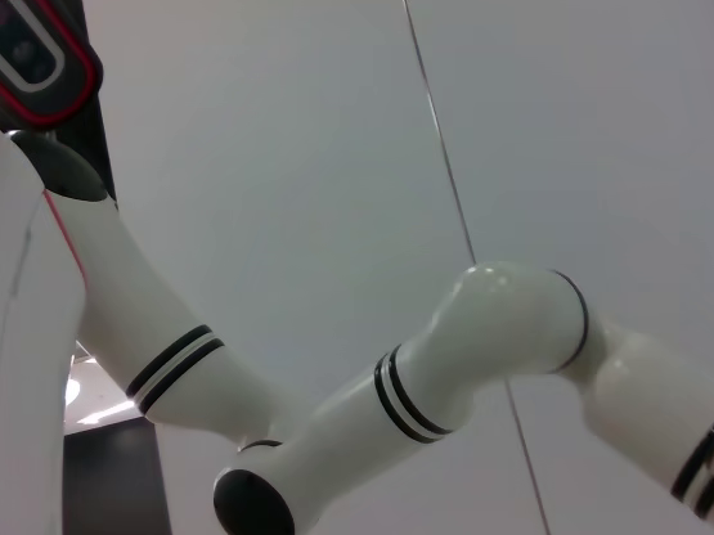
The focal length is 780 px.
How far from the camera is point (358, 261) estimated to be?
891 millimetres

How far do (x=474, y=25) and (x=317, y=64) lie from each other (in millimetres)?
195

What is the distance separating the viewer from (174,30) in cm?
99.2

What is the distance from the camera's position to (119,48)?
997 mm

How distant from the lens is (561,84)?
2.995ft

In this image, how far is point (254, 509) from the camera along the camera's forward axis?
0.494 metres

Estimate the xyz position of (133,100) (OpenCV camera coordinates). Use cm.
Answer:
(-27.9, -20.7, 97.8)

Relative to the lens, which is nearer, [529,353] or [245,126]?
[529,353]

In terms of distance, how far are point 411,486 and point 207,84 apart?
539mm

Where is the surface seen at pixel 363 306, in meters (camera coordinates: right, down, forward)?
(0.007, 0.044, 0.877)

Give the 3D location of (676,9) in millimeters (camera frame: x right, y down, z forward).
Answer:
(370, -300, 915)

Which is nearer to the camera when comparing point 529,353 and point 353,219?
point 529,353

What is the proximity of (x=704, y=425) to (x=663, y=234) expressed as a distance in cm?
47.3

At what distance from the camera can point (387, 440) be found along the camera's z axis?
49.0cm

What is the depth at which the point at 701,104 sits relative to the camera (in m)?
0.885

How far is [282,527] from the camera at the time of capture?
49.4 cm

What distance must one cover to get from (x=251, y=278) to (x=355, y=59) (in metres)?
0.295

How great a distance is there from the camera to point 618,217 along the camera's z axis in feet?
2.846

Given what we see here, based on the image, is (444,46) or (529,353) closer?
(529,353)

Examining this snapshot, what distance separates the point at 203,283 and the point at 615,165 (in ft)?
1.604

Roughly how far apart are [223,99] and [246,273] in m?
0.224
